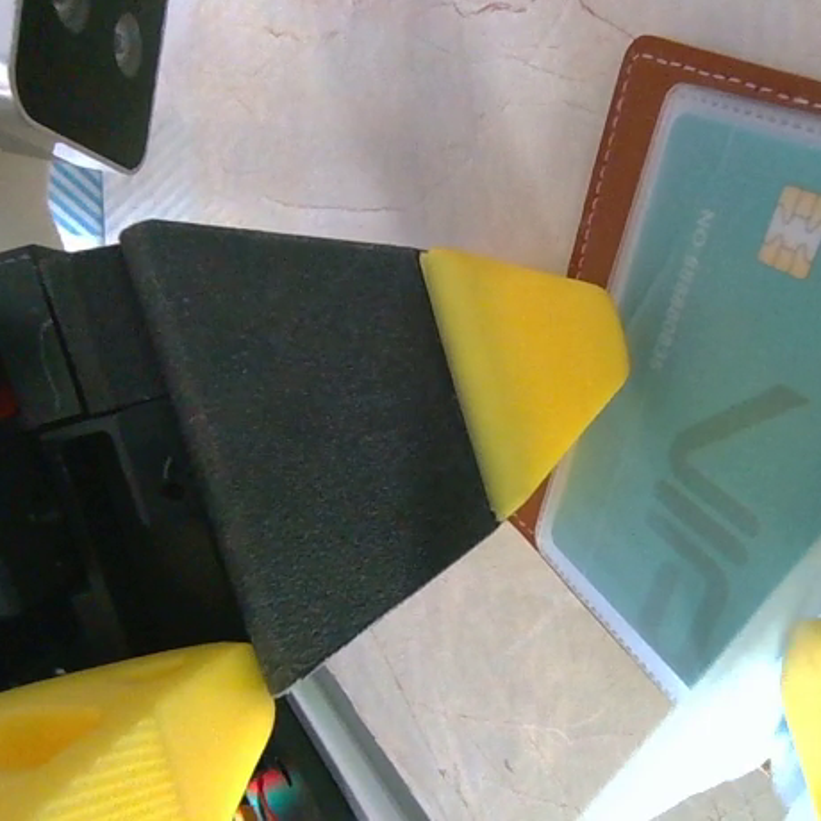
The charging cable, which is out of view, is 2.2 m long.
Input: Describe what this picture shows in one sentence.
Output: A black and yellow gripper is seen close up over a pale, marble-like surface, next to a teal card with a gold chip in a clear sleeve with a brown stitched border.
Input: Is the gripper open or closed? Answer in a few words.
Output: It looks open.
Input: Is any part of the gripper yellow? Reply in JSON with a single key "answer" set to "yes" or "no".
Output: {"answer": "yes"}
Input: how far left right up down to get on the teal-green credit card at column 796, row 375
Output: 4.3 cm to the right, 2.8 cm up
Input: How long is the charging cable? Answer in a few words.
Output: 2.2 m
